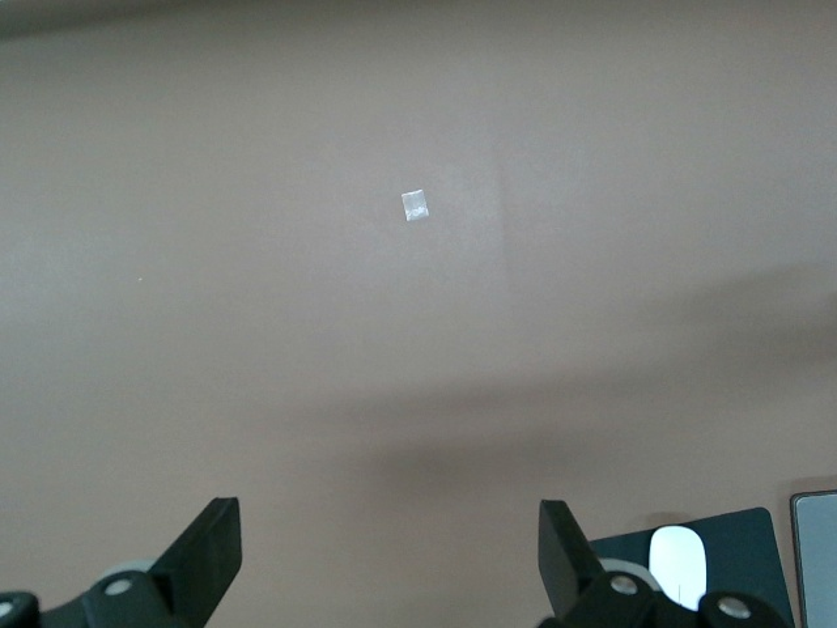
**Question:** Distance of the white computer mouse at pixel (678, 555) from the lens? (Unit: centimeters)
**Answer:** 54.6

